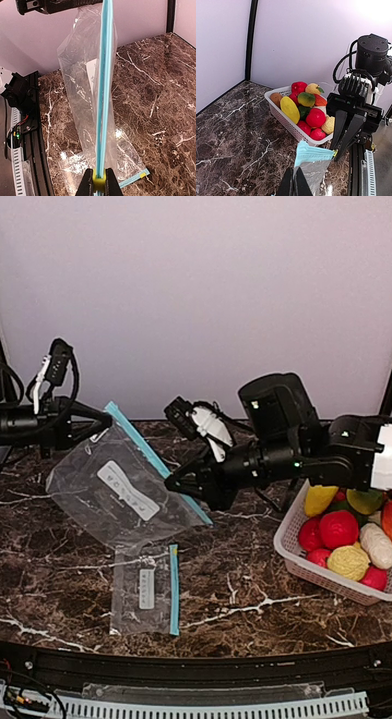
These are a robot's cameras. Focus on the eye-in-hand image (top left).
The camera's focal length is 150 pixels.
Question: Along the viewing direction, how far away is the yellow slider seen at (98, 181)? A rough figure will do.
Answer: 8 cm

Question: What depth does the camera see point (50, 158) at? A rough figure will do.
Answer: 38 cm

Question: Based on this photo, what's the distance between point (131, 137) and the yellow slider seen at (98, 181)? A rough figure will do.
Answer: 32 cm

